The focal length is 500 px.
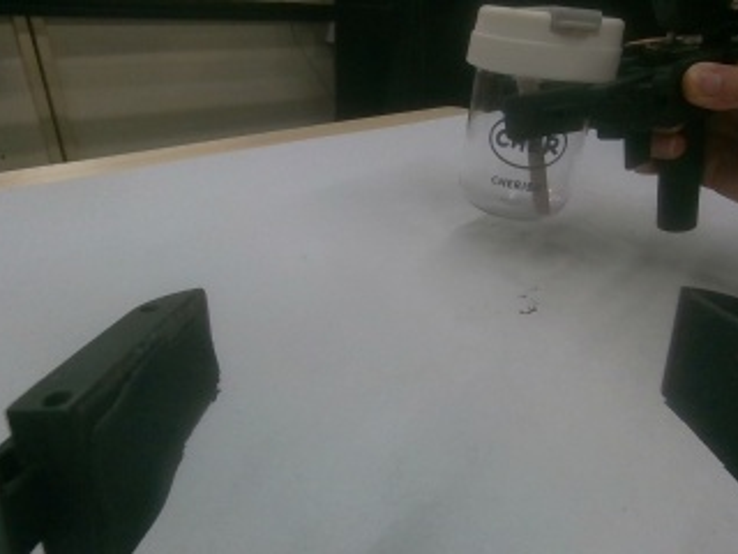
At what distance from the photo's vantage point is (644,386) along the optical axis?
0.723 ft

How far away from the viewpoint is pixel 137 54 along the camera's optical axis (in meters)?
1.38

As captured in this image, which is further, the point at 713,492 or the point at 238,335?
the point at 238,335

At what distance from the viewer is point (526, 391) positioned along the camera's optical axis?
214 mm

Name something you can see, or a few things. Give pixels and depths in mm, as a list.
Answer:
- jar [517, 162]: 284 mm
- lid [545, 38]: 245 mm

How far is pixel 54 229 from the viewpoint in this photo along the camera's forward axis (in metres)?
0.31

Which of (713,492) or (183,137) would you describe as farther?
(183,137)

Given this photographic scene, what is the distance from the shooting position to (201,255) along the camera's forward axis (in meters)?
0.29

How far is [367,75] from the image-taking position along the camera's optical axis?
5.172ft

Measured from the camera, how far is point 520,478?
0.576 ft

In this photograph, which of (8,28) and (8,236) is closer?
(8,236)

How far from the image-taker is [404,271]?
11.51 inches

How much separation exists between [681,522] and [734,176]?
0.21 m

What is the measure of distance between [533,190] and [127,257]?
23.6cm

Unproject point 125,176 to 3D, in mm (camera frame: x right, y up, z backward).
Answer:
(-181, 75, -379)

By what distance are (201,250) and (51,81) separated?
1286mm

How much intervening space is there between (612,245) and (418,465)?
9.43 inches

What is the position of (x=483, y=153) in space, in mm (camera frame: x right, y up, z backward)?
(68, 73, -293)
